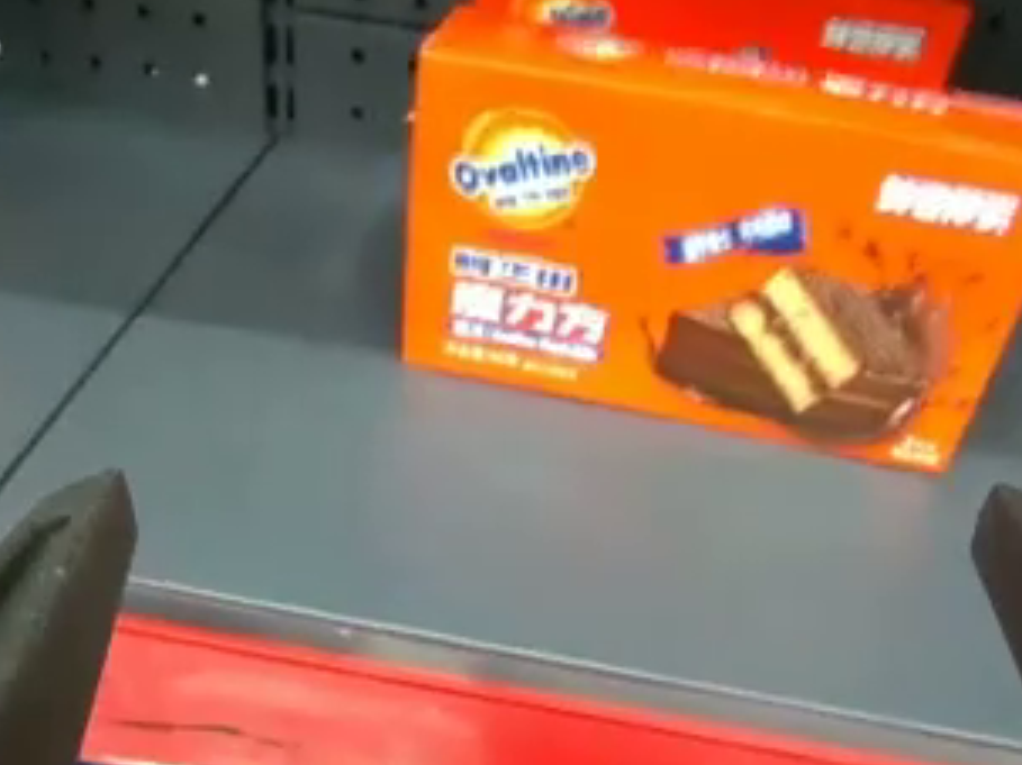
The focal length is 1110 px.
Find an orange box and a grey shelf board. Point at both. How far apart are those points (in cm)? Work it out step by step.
Orange box: at (733, 237), depth ≈ 30.2 cm
Grey shelf board: at (426, 517), depth ≈ 30.0 cm
Gap across the image ≈ 11.3 cm
Depth gap = 30.2 - 30.0 = 0.2 cm
Straight-line distance = √(gap across the image² + depth gap²) = √(11.3² + 0.2²) = 11.3 cm
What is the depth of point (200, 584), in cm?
27.4
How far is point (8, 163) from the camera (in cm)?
44.9
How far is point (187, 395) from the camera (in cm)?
33.5
